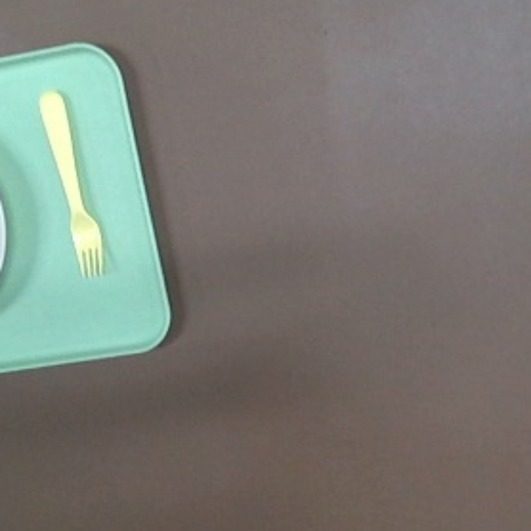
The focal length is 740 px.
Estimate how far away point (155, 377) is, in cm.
66.7
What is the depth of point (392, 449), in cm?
66.3
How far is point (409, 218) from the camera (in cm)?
62.1
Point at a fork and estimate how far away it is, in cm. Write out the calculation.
Location: (84, 230)
Endpoints: (50, 90), (97, 275)
Span in the image = sqrt((97 - 50)**2 + (275 - 90)**2) = 191 px
Physical span ~ 16.1 cm
Distance from the camera = focal length * physical span / span in the image = 740 * 16.1 / 191 = 62.4 cm
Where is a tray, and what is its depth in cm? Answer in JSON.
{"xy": [46, 316], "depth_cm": 66.1}
